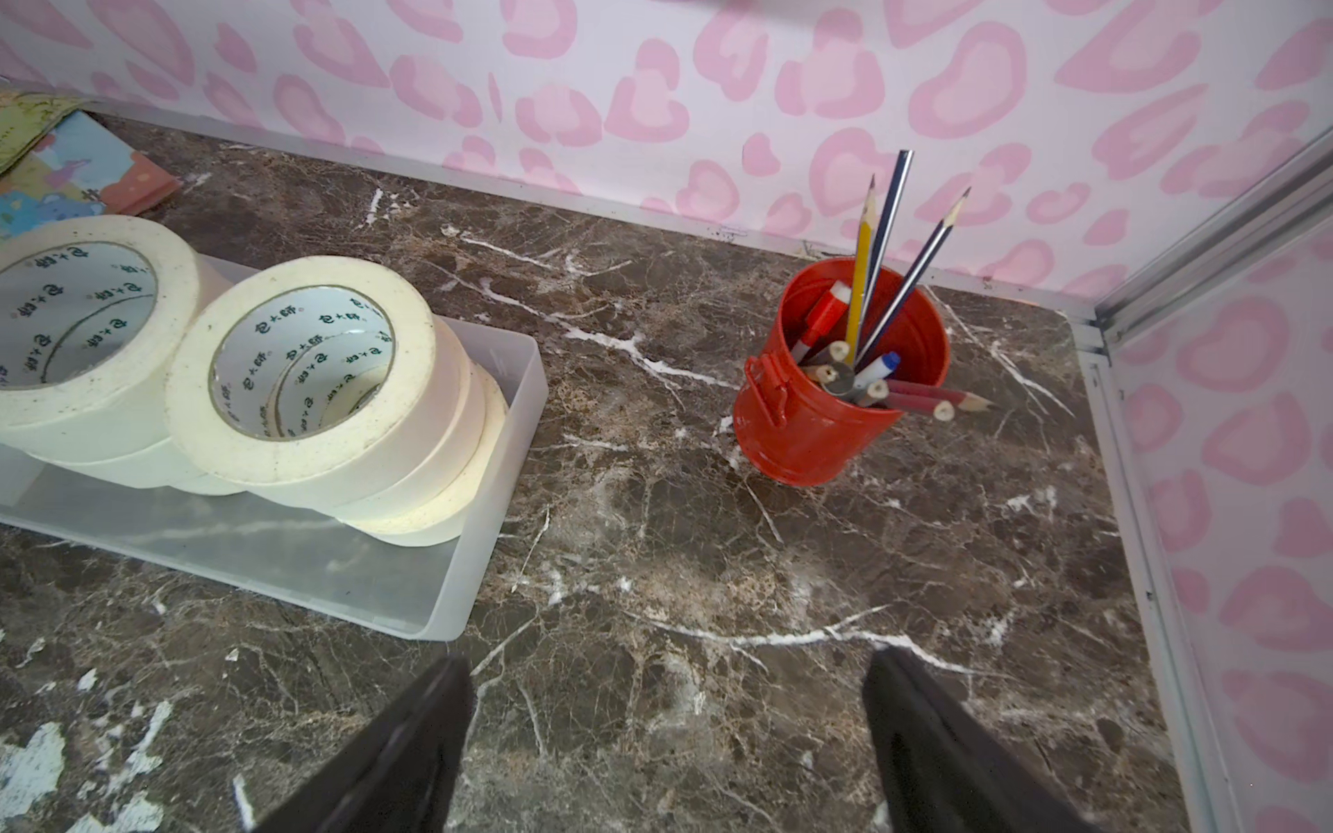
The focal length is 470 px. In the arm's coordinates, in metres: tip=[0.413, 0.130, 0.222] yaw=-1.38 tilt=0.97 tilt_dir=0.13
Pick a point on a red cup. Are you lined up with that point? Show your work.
Red cup: pixel (802, 432)
Where the gripper would land, going straight down: (636, 691)
Error right in the image ≈ 0.090 m
Error up in the image ≈ 0.122 m
Image right, in the arm's axes = (cos(yaw), sin(yaw)) = (cos(-1.38), sin(-1.38)) = (0.190, -0.982)
Image up, in the arm's axes = (-sin(yaw), cos(yaw)) = (0.982, 0.190)
Move = error right × image right + error up × image up = 0.090 × (0.190, -0.982) + 0.122 × (0.982, 0.190) = (0.137, -0.065) m
Goal = tip + move = (0.413, 0.130) + (0.137, -0.065) = (0.550, 0.065) m
Distance to move = √(0.137² + (-0.065)²) = 0.152 m
Lined up (within 0.02 m)? 0.152 ≥ 0.02, so no
